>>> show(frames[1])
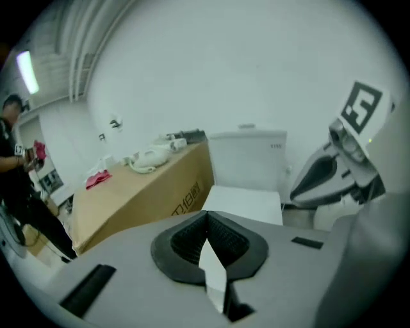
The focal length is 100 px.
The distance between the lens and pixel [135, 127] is 0.958 metres.
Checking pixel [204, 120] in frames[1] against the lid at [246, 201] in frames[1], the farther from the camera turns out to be pixel [204, 120] in frames[1].
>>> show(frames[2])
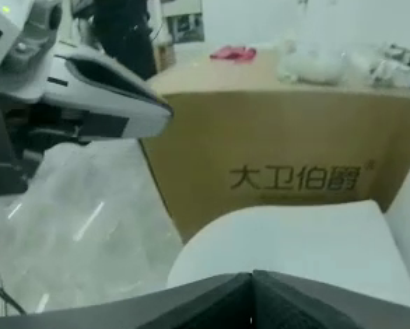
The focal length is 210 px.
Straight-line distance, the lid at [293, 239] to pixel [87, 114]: 0.395 metres.
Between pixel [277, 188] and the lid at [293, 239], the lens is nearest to the lid at [293, 239].
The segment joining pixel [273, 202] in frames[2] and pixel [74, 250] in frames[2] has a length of 0.987 metres.
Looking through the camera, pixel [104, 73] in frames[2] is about 0.181 metres away.
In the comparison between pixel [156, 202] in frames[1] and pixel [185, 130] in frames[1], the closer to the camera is pixel [156, 202] in frames[1].
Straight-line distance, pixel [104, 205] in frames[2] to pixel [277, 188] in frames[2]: 1.014 metres.
